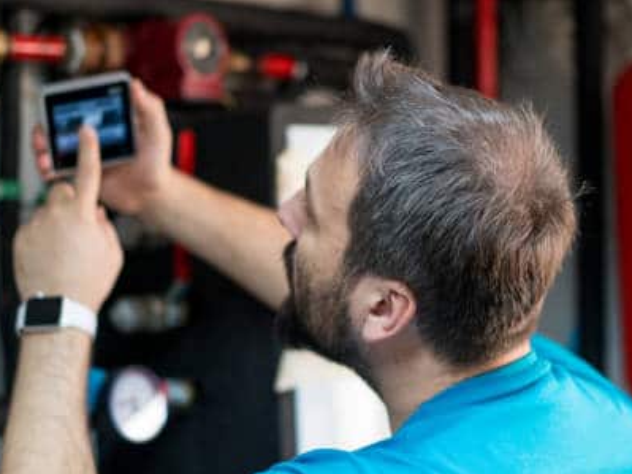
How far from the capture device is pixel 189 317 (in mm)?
1392

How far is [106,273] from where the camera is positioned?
3.91 ft

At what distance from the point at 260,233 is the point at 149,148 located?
0.16m

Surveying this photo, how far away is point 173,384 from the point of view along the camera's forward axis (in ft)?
4.43

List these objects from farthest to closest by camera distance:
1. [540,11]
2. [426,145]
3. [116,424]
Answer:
[540,11], [116,424], [426,145]

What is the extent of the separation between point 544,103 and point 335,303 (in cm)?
110

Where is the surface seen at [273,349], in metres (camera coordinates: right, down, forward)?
(-0.05, 0.13, 1.29)

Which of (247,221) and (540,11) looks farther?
(540,11)

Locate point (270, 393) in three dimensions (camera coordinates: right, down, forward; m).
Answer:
(-0.05, 0.18, 1.29)

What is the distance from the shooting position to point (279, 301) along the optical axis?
51.1 inches

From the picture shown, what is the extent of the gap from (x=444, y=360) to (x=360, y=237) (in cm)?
14

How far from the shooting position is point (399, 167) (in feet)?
3.30

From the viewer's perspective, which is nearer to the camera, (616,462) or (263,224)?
(616,462)

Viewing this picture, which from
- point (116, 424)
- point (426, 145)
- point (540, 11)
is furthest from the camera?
point (540, 11)

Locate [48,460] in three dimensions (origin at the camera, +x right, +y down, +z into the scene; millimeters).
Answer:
(-241, 201, 1028)

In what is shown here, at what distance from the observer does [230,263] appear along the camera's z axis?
52.5 inches

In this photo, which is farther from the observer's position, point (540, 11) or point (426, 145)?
point (540, 11)

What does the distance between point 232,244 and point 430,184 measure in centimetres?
38

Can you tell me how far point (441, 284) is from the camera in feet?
3.32

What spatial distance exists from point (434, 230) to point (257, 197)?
15.5 inches

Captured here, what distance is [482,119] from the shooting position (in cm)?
103

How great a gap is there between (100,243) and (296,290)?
0.23m

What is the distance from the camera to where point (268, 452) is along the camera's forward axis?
1.29m
